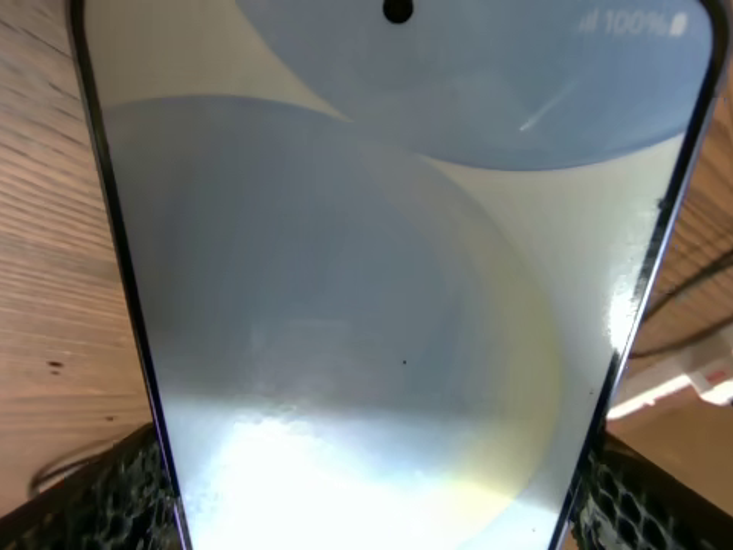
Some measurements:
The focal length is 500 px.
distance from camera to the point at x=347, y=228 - 0.068 metres.
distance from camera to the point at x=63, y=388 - 0.234 metres.
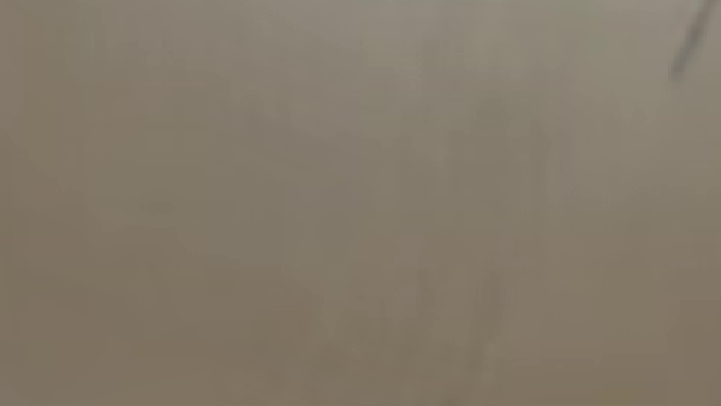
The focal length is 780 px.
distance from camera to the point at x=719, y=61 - 0.596 metres.
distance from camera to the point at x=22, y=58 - 0.512 metres.
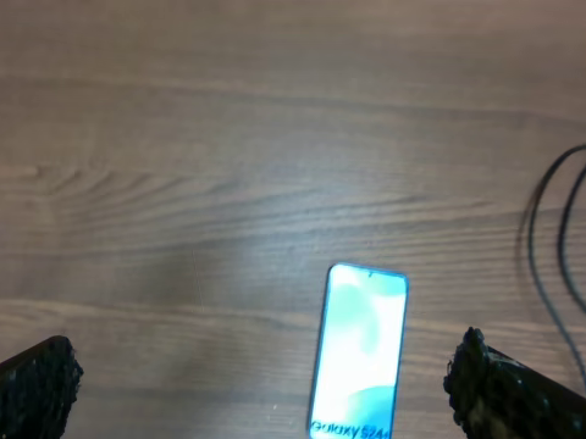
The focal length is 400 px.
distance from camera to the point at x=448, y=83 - 0.423 metres.
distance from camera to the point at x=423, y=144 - 0.409 metres.
